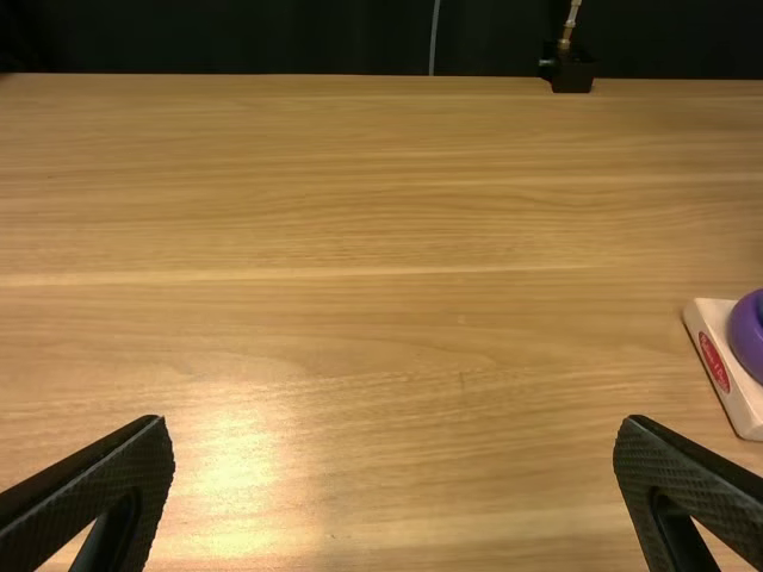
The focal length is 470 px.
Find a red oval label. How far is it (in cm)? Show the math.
Position in the image: (717, 368)
Edge pixels: (701, 331), (725, 392)
Size in pixels = sqrt((725 - 701)^2 + (392 - 331)^2) = 66 px
Physical size ≈ 3.6 cm
Depth = focal length * physical size / size in pixels = 470 * 3.6 / 66 = 25.6 cm
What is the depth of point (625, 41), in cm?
57.1
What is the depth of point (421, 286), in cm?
30.0
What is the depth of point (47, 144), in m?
0.416
